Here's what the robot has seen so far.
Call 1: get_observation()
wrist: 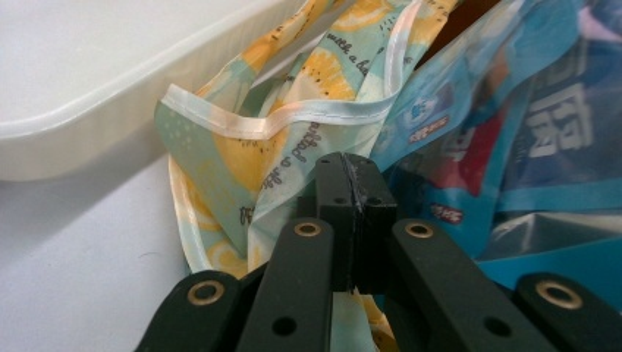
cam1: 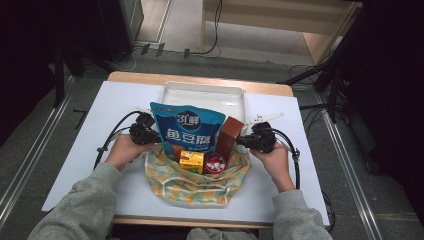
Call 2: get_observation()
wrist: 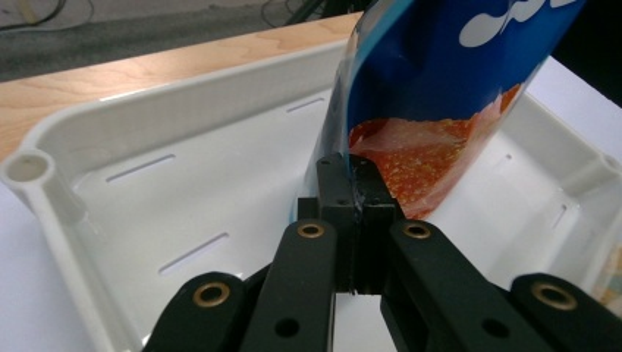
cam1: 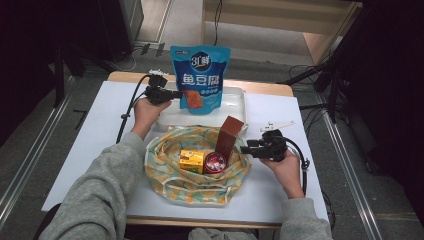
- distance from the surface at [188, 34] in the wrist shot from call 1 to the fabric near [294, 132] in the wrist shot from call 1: 9.3 centimeters
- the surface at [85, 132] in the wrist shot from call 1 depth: 8.5 centimeters
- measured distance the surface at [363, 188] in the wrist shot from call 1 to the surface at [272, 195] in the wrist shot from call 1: 2.5 centimeters
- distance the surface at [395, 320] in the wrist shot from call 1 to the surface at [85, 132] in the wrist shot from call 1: 9.3 centimeters
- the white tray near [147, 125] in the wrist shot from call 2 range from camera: 16.1 centimeters
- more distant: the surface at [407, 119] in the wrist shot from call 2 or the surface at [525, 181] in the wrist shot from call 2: the surface at [525, 181] in the wrist shot from call 2
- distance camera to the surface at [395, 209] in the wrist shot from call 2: 8.2 centimeters
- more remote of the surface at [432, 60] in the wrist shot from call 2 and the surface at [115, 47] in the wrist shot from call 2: the surface at [115, 47] in the wrist shot from call 2
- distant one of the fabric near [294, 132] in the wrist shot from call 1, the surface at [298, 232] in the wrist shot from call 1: the fabric near [294, 132] in the wrist shot from call 1
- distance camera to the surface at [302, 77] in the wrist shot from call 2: 21.7 centimeters
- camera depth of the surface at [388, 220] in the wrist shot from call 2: 8.2 centimeters
